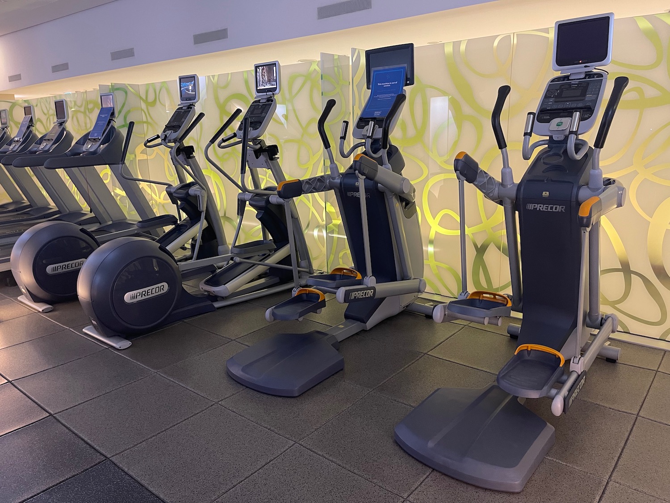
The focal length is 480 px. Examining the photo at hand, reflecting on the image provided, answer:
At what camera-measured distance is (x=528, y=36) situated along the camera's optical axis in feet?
11.5

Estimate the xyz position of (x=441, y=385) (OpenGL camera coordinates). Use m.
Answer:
(0.64, -0.81, -2.90)

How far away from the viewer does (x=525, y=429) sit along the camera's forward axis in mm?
2248

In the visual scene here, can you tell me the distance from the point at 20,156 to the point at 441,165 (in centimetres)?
538

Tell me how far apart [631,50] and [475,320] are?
2115mm

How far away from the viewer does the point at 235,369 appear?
9.98 feet

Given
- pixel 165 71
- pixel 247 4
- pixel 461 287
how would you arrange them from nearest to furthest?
1. pixel 461 287
2. pixel 247 4
3. pixel 165 71

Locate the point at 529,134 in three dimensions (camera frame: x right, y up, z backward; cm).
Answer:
(99, 59, -244)

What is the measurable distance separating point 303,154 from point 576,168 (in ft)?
10.5

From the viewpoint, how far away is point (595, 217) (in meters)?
2.26

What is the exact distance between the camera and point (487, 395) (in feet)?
8.14

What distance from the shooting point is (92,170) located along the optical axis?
591 cm

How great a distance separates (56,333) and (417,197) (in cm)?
323

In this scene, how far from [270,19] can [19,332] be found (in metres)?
3.86

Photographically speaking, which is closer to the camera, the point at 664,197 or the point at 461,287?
the point at 664,197

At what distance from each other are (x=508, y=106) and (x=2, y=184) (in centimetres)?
836

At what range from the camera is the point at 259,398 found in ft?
9.22

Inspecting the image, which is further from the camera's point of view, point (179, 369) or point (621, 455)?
point (179, 369)

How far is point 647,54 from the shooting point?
3090 millimetres

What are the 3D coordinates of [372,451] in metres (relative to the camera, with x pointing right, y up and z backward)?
(0.18, -0.96, -2.31)

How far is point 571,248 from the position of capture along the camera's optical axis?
245 cm

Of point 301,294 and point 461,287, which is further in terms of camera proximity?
point 461,287

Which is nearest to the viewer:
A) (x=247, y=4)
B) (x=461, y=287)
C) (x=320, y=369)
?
(x=320, y=369)
